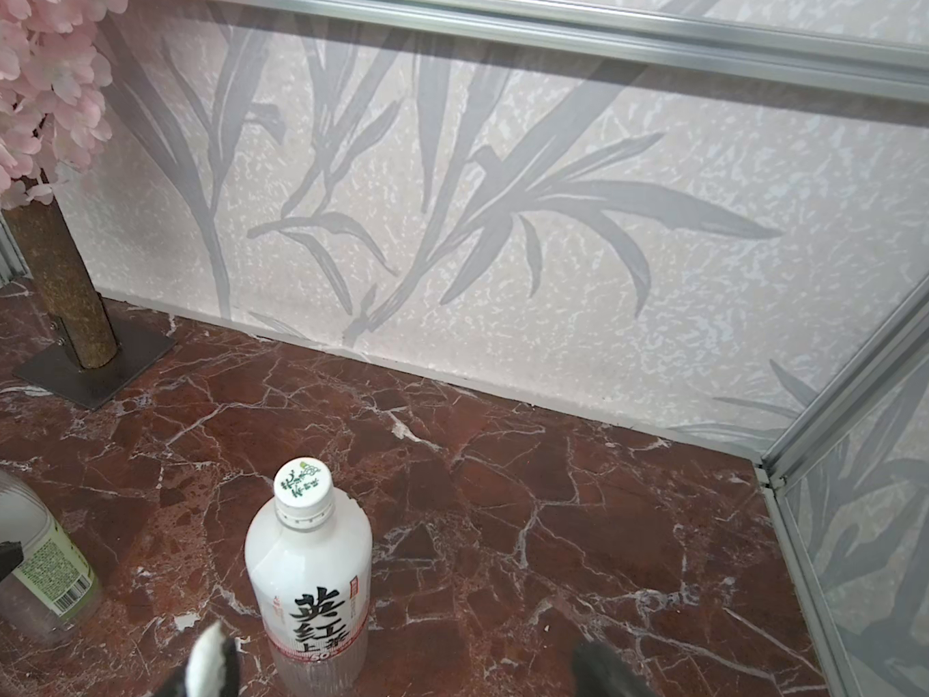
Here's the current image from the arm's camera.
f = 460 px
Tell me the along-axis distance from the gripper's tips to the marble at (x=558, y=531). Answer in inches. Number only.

12.7

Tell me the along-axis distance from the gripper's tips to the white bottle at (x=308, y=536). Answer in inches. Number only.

5.0

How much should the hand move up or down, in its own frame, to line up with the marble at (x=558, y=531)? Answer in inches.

down: 10.0

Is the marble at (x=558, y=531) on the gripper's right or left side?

right

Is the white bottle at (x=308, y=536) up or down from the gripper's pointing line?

down

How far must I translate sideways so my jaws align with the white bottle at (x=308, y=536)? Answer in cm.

left: 5.1

